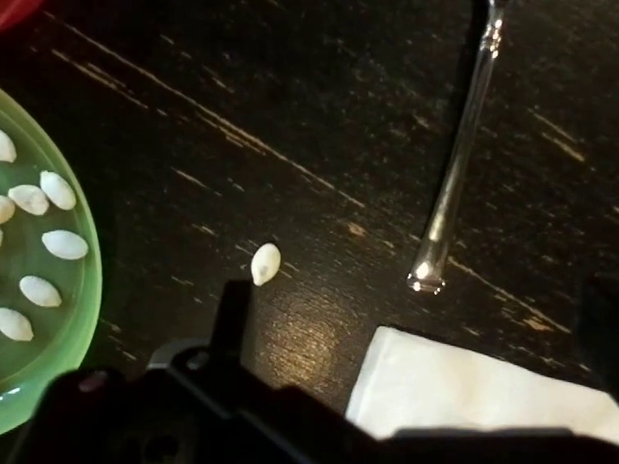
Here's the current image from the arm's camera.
Q1. depth of the white napkin at column 480, row 395
A1. approximately 28.5cm

Q2. depth of the spoon at column 470, row 116
A2. approximately 24.8cm

Q3. depth of the lone seed at column 267, row 264
A3. approximately 27.1cm

Q4. depth of point column 121, row 324
A4. approximately 28.3cm

Q5. depth of point column 500, row 178
A5. approximately 26.0cm

Q6. depth of point column 529, row 276
A6. approximately 27.2cm

Q7. What is the distance between the camera and point column 555, row 202?
A7. approximately 26.3cm

Q8. From this vantage point, how far off is point column 397, row 358?
A8. approximately 28.3cm

